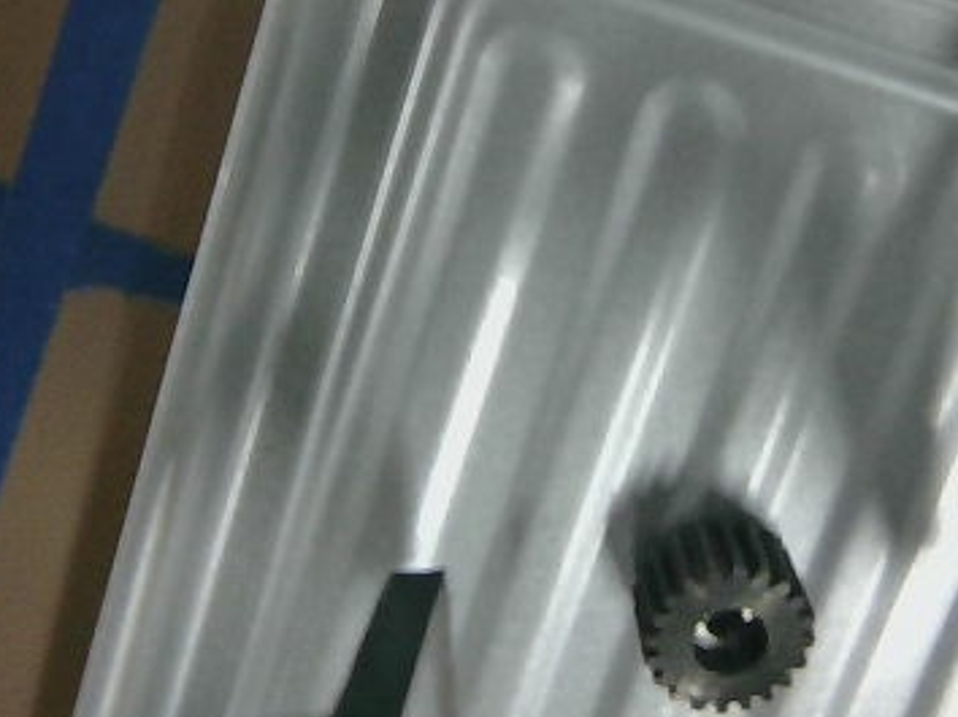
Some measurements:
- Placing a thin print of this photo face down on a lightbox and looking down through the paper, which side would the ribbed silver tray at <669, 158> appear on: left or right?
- Left
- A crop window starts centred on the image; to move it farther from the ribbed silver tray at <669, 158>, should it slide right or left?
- Left
